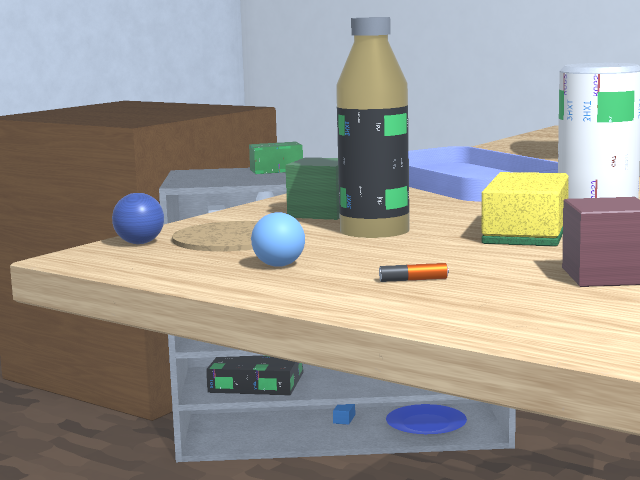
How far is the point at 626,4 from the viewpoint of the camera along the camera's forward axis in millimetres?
3274

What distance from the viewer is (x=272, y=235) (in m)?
0.751

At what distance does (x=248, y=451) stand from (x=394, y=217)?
195.3cm

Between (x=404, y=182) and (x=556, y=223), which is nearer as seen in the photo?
(x=556, y=223)

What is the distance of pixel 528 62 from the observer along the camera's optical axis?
11.609 feet

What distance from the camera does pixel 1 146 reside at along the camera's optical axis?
3.132 meters

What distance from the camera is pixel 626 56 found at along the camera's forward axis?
330.3 centimetres

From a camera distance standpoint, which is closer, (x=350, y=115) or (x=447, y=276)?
(x=447, y=276)

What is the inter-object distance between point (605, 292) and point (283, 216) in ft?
0.728

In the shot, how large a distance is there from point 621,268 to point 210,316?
260 millimetres

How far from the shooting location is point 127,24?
4.010m

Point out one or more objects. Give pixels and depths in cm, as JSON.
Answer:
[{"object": "bottle", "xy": [372, 135], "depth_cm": 83.7}, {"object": "ball", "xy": [138, 218], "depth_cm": 83.5}]

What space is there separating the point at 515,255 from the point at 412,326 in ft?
0.610

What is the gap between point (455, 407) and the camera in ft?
9.728

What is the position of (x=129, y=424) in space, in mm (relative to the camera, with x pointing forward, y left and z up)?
(2956, 510, -494)

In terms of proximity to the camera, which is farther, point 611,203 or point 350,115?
point 350,115

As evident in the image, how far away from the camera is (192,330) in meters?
0.707

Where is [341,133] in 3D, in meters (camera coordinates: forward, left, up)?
(0.851, -0.017, 0.082)
